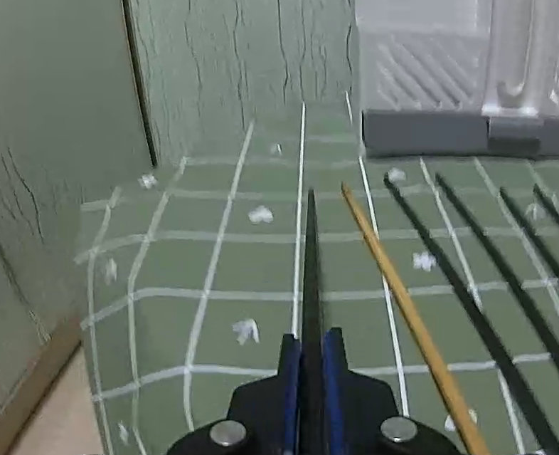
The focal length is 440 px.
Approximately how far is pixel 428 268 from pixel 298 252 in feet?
0.25

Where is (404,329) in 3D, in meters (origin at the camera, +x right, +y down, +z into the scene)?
(0.061, 0.050, 0.205)

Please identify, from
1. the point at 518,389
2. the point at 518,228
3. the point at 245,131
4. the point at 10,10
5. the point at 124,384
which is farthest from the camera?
the point at 10,10

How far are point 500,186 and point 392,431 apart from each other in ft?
0.92

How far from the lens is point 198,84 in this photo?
32.11 inches

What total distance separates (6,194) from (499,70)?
651 millimetres

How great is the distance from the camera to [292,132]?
404 mm

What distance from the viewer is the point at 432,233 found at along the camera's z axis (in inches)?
10.38

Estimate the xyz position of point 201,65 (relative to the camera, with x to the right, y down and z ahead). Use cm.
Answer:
(-15.1, -30.9, 79.0)

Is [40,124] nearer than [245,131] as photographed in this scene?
No

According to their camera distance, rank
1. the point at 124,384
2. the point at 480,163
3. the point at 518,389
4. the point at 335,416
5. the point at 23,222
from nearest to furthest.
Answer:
the point at 335,416
the point at 518,389
the point at 124,384
the point at 480,163
the point at 23,222

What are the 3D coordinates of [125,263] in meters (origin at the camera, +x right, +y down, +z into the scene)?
(-0.097, 0.022, 0.262)

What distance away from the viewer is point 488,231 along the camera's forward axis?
0.26 meters

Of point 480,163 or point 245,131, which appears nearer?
point 480,163

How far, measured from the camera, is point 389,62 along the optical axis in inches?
12.08

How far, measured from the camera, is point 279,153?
0.37 metres

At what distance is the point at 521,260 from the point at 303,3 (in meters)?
0.60

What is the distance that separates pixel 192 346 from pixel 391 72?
241 mm

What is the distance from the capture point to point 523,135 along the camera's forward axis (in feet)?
1.05

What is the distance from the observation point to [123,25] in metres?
0.77

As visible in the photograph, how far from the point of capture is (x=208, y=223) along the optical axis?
0.941 feet

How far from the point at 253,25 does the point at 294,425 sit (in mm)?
749

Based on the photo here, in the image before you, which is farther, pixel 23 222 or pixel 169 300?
pixel 23 222
